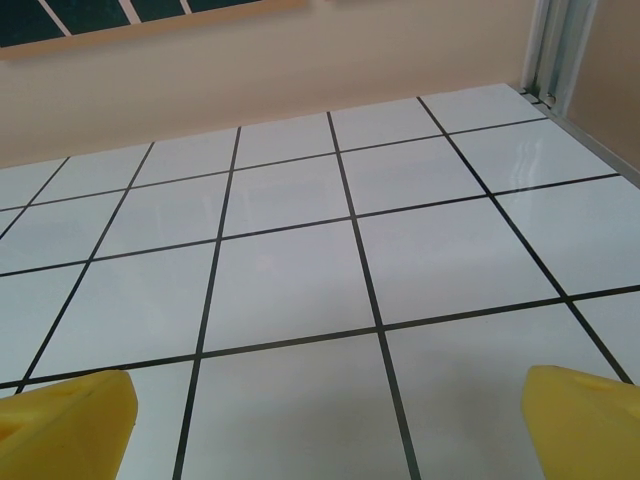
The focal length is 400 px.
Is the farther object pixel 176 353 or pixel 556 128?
pixel 556 128

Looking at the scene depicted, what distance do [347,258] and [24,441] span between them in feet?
0.670

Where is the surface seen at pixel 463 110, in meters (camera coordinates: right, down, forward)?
(0.143, -0.133, 0.392)

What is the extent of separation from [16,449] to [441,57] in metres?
0.485

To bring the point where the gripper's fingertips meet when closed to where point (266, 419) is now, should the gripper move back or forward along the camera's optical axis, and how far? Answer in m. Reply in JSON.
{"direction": "forward", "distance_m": 0.088}

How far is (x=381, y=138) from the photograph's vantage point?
0.371 meters

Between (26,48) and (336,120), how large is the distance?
331 millimetres

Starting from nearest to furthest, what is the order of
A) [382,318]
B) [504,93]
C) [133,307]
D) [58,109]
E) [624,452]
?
[624,452] → [382,318] → [133,307] → [504,93] → [58,109]

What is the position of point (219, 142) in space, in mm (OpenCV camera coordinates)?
(-106, -108, 417)

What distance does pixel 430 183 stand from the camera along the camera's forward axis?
0.304 metres

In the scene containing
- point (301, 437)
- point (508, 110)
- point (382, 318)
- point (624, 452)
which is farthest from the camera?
point (508, 110)

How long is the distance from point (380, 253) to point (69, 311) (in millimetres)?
205

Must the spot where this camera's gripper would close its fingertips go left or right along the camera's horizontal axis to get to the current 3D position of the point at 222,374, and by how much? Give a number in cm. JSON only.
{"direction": "left", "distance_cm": 5.2}

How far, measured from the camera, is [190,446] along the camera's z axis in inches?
6.95

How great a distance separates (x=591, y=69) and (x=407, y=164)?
0.777ft

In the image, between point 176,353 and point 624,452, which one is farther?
point 176,353

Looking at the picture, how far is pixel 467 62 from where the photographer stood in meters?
0.444

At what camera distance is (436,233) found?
26.1 cm

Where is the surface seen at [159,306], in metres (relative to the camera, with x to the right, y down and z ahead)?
(-0.100, 0.039, 0.246)

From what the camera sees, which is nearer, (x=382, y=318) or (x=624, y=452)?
(x=624, y=452)

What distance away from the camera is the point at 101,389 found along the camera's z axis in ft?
0.266

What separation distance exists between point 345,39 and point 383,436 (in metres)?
0.395

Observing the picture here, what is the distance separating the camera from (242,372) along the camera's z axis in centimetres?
20.2

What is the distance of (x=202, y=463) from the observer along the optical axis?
0.170 m

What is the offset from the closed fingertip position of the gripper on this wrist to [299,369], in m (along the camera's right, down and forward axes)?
(-0.012, 0.029, 0.105)

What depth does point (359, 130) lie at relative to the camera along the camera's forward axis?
0.391 m

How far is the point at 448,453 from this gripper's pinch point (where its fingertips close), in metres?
0.097
